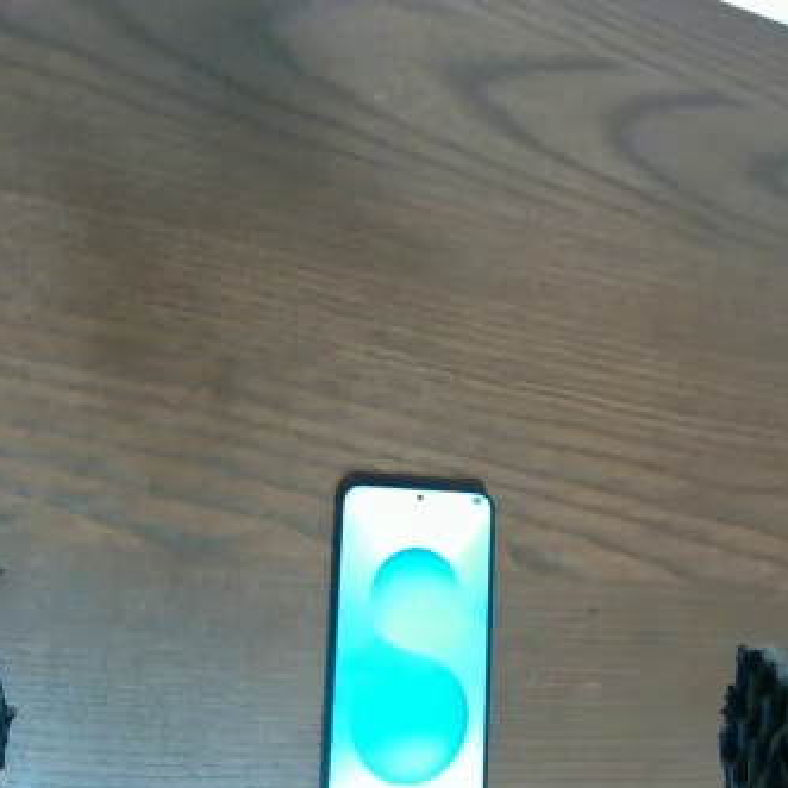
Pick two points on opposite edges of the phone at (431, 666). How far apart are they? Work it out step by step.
Physical span ≈ 7.4 cm
Edge pixels: (329, 663), (488, 669)
Apparent span = √((488 - 329)² + (669 - 663)²) = 159 px
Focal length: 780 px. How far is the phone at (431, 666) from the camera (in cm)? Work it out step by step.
Distance from the camera = focal length × physical span / apparent span = 780 × 7.4 / 159 = 36.3 cm
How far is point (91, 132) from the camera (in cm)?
33.2
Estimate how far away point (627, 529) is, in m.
0.396
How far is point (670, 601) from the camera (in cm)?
39.9
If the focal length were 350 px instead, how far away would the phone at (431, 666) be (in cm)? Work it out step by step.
Distance from the camera = focal length × physical span / apparent span = 350 × 7.4 / 159 = 16.3 cm
